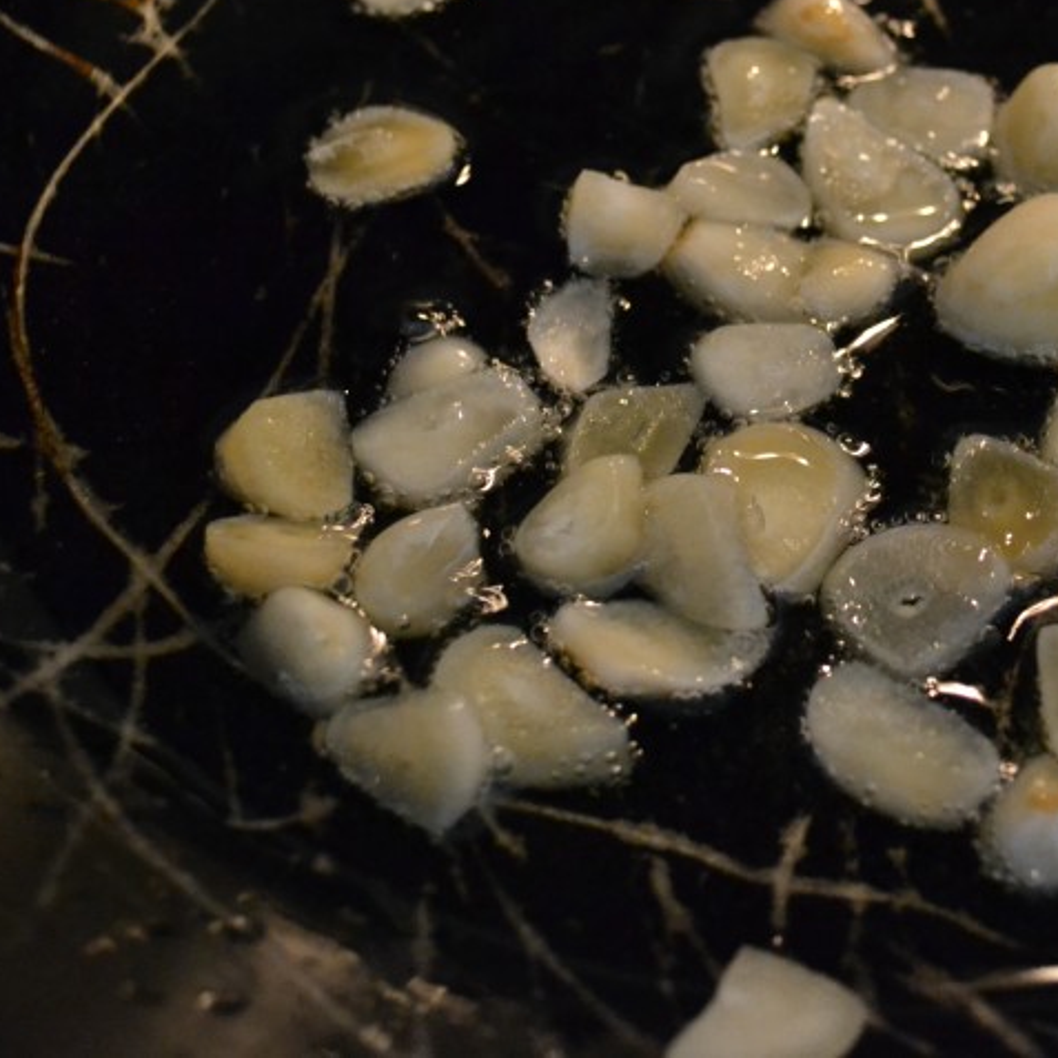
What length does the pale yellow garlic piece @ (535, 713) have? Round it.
0.02 meters
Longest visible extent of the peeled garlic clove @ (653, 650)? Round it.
0.02 meters
